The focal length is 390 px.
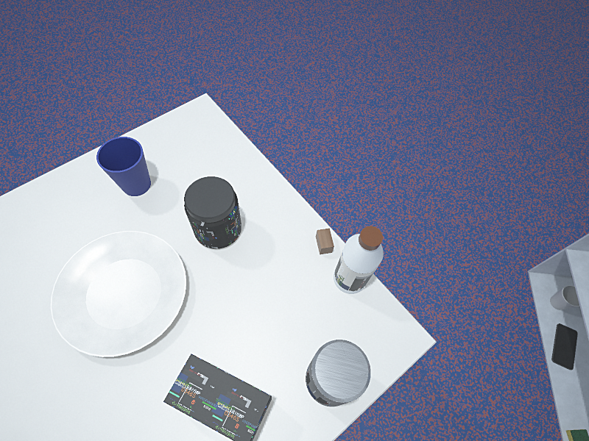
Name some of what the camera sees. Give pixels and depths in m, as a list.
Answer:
- box (219, 400): 0.493 m
- block (325, 241): 0.659 m
- cup (124, 159): 0.695 m
- jar (213, 212): 0.581 m

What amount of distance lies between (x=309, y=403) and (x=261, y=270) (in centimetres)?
21.6

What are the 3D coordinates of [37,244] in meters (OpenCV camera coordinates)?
(-0.430, 0.040, 0.659)

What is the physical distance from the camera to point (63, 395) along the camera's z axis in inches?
21.84

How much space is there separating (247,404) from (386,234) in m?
1.30

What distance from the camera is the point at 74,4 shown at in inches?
90.93

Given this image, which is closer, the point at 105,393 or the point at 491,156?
the point at 105,393

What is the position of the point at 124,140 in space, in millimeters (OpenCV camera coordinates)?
(-286, -135, 664)

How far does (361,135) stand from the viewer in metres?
1.95

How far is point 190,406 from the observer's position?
48.8cm

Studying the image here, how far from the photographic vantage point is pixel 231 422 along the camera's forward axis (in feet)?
1.58

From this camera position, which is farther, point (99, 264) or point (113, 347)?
point (99, 264)

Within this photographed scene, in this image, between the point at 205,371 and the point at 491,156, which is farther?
the point at 491,156

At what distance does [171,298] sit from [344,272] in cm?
27.2

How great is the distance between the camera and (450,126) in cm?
201.4

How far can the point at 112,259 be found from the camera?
64.7 cm

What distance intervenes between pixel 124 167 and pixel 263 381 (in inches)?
17.40

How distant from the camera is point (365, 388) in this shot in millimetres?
479
